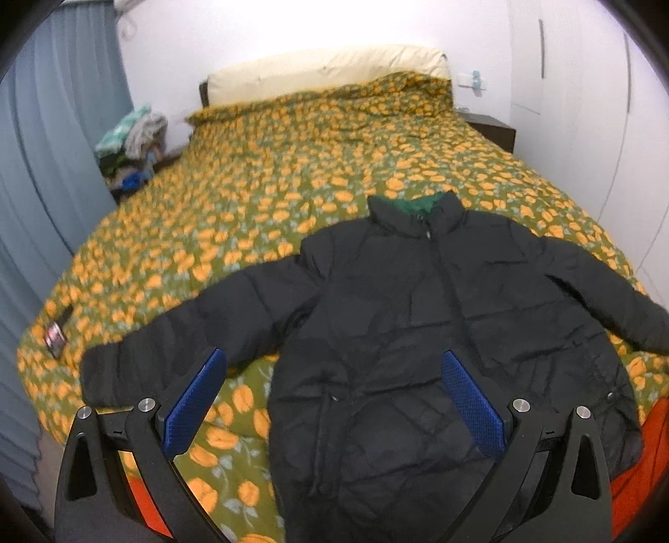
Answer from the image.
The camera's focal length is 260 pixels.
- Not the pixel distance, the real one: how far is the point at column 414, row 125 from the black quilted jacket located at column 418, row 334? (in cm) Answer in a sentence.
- distance from the point at column 414, row 125 to the black quilted jacket located at column 418, row 334 is roughly 117.4 cm
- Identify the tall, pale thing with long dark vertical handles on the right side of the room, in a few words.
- A white wardrobe
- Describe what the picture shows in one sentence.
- A black padded jacket is spread out on a bed with a green and orange patterned cover, with a two-fingered gripper in the foreground.
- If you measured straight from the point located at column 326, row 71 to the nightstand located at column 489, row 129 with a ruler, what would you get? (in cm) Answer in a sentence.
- distance from the point located at column 326, row 71 to the nightstand located at column 489, row 129 is roughly 110.2 cm
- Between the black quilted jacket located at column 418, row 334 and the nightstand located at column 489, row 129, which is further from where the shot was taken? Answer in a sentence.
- Out of the nightstand located at column 489, row 129 and the black quilted jacket located at column 418, row 334, the one further from the camera is the nightstand.
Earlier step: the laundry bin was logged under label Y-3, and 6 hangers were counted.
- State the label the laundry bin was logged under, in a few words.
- Label Y-3
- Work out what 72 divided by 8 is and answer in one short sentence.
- 72 divided by 8 is 9.
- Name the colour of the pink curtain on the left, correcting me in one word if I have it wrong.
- Blue
